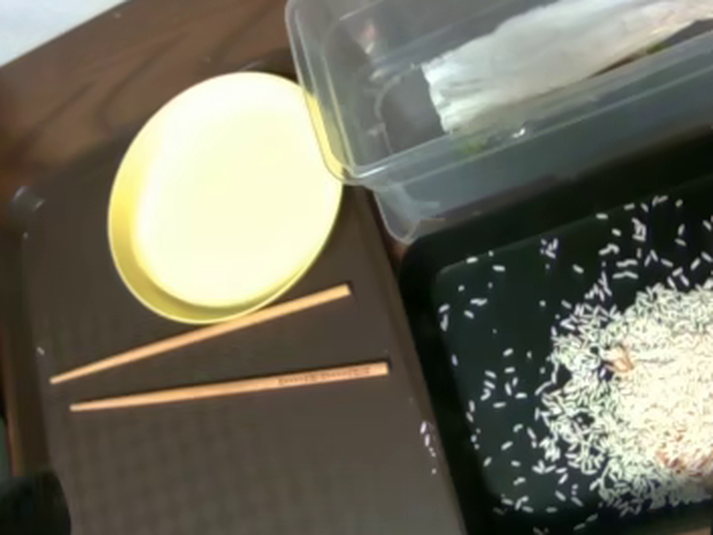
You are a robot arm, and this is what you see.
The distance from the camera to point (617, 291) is 37.0 cm.
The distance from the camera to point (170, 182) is 50.6 cm.
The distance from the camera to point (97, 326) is 49.5 cm.
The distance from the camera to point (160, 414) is 45.6 cm.
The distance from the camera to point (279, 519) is 40.5 cm.
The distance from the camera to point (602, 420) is 35.3 cm.
